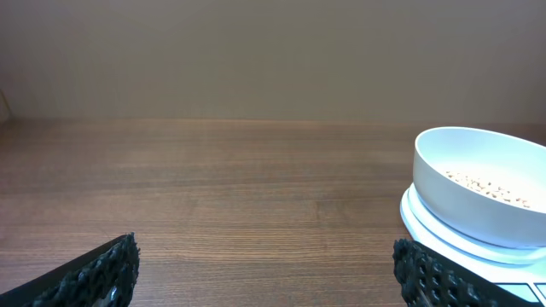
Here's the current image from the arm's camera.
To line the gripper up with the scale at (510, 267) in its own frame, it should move 23.0 cm right and 14.4 cm down.
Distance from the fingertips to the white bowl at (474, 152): 37.6 cm.
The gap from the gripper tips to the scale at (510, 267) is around 29.7 cm.
